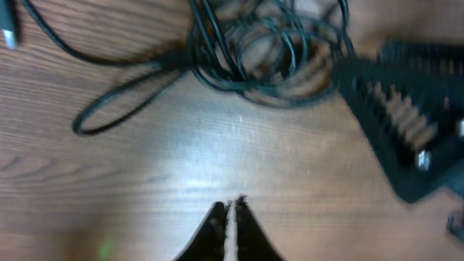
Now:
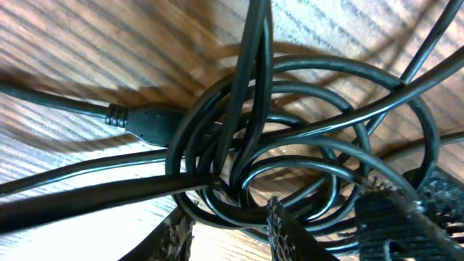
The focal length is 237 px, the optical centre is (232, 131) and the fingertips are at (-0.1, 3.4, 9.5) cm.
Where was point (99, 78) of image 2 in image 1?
[140, 45]
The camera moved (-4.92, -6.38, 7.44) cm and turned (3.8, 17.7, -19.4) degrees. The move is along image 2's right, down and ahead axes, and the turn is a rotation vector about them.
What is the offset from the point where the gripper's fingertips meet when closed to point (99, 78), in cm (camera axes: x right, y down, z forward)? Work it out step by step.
Same point in image 1: (140, 45)
Lens distortion: small
With the camera's turn undone = (140, 45) rotated by (-3.8, -17.7, 19.4) degrees = (86, 7)
Shift in y = 7 - 78 = -71 px
Pixels from centre = 7 - 131 = -124 px
Depth = (focal length * move down - pixels from centre * move ahead) / shift = (237 * (-6.38) - (-124) * 7.44) / (-71) = (-1512.06 - (-922.56)) / (-71) = -589.5 / (-71) = 8.3 cm
Right of the camera = (x - centre x) * depth / focal length = (99 - 232) * 8.3 / 237 = -4.7 cm
Down from the camera = (y - centre y) * depth / focal length = (78 - 131) * 8.3 / 237 = -1.9 cm
Offset = (right, down, depth) - fingertips = (-4.7, -1.9, 8.3) - (-0.1, 3.4, 9.5) = (-4.6, -5.3, -1.2) cm
Between the fingers? no
